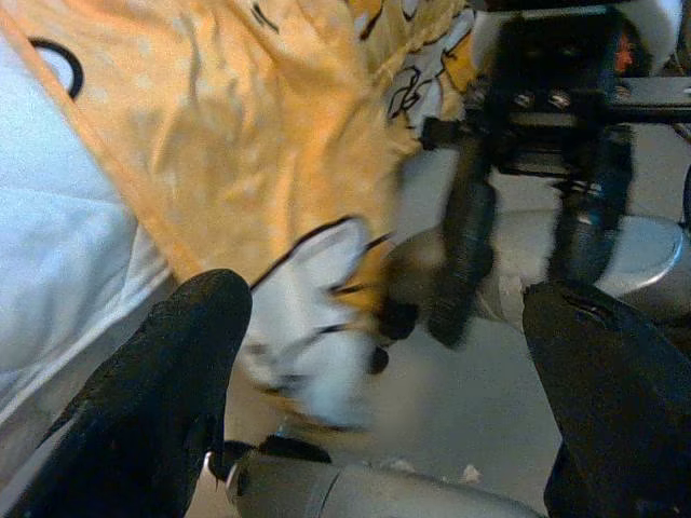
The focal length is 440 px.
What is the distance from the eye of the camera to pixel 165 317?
0.076 m

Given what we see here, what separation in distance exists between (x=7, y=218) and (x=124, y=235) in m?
0.064

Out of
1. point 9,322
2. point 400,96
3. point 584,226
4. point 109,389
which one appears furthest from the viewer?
point 400,96

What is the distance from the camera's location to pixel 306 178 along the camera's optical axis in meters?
0.415

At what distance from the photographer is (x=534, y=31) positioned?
0.516 feet

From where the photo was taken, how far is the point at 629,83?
159 millimetres

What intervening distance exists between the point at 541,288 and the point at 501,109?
0.100 meters

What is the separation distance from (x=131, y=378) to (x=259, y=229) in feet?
1.076

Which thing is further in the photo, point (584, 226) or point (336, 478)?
point (336, 478)

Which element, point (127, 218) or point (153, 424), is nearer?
point (153, 424)

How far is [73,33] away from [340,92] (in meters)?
0.195

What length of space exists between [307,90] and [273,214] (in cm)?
11.0

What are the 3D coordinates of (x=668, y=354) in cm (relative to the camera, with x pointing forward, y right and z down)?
(6.9, 5.0, 1.4)

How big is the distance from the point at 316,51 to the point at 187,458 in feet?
1.131

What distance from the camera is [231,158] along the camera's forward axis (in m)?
0.335

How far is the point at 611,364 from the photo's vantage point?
2.80 inches

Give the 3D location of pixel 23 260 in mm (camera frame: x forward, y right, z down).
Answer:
(254, -191, -1)

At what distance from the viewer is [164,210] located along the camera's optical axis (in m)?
0.306

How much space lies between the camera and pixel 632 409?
0.066 metres

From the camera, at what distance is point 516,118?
0.553ft

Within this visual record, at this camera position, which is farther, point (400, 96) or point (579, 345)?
point (400, 96)

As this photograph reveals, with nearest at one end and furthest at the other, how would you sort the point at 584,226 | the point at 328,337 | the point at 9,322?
1. the point at 584,226
2. the point at 9,322
3. the point at 328,337

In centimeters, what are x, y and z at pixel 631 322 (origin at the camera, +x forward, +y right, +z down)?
(7.6, 4.9, 1.0)
